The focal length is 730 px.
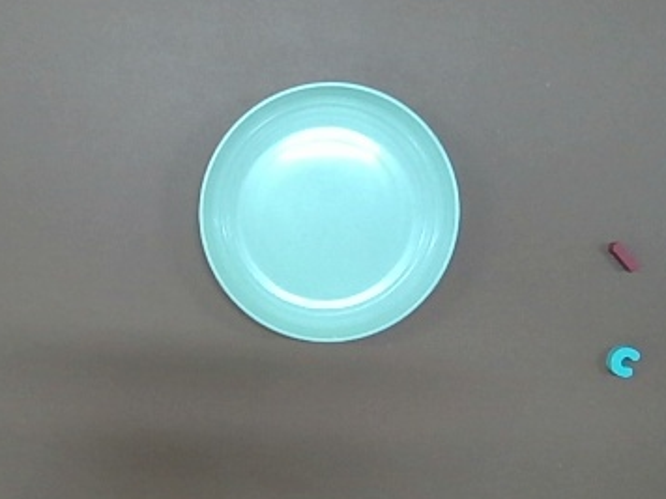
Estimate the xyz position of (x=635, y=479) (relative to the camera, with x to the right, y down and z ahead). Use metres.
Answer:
(0.251, 0.194, 0.633)

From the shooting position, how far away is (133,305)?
0.570m

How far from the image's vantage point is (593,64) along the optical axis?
1.971 ft

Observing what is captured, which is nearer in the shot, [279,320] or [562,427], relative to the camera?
[279,320]

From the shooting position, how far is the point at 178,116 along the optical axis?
0.564m

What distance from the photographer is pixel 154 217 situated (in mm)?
567

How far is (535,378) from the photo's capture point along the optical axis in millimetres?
616

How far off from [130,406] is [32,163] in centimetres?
21.2

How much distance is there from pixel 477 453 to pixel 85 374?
0.332 metres

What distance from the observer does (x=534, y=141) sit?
60.0 centimetres

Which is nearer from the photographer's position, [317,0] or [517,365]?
[317,0]

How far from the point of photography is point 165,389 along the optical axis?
1.899 feet

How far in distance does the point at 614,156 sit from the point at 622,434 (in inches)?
9.02

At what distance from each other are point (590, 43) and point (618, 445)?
1.071 feet

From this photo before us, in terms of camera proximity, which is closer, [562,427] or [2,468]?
[2,468]

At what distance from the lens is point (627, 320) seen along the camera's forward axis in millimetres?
621

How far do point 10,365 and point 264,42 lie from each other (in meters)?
0.331

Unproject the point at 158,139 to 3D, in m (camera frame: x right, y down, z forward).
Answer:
(-0.138, -0.087, 0.563)

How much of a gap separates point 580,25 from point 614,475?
0.367 m

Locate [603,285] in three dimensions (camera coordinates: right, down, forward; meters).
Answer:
(0.215, 0.030, 0.616)

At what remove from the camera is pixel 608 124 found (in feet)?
1.989
